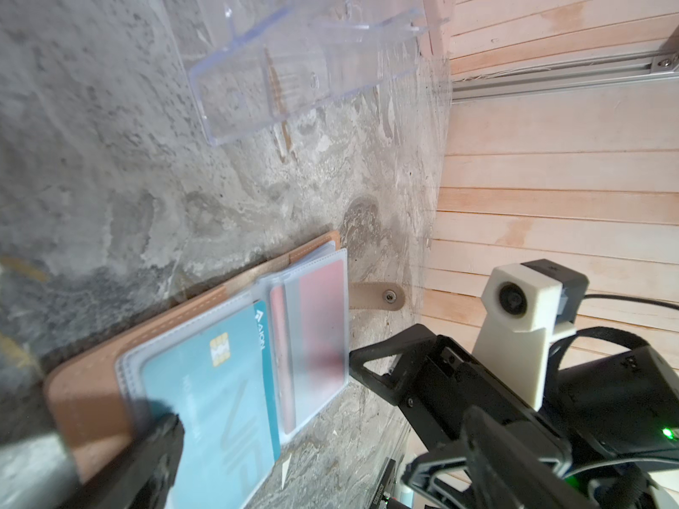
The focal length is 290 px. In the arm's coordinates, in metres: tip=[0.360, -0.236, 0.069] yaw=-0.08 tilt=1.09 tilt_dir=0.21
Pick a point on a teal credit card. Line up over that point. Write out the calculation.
Teal credit card: pixel (202, 380)
Where the gripper would land: (220, 380)
Error right in the image ≈ -0.007 m
Error up in the image ≈ 0.005 m
Image right, in the arm's axes = (cos(yaw), sin(yaw)) = (cos(-0.08), sin(-0.08)) = (0.997, -0.080)
Image up, in the arm's axes = (-sin(yaw), cos(yaw)) = (0.080, 0.997)
Move = error right * image right + error up * image up = -0.007 * (0.997, -0.080) + 0.005 * (0.080, 0.997) = (-0.007, 0.006) m
New position = tip + move = (0.360, -0.236) + (-0.007, 0.006) = (0.353, -0.230) m
Length of the move = sqrt((-0.007)^2 + 0.006^2) = 0.009 m
Lined up already (within 0.02 m)? 0.009 < 0.02, so yes
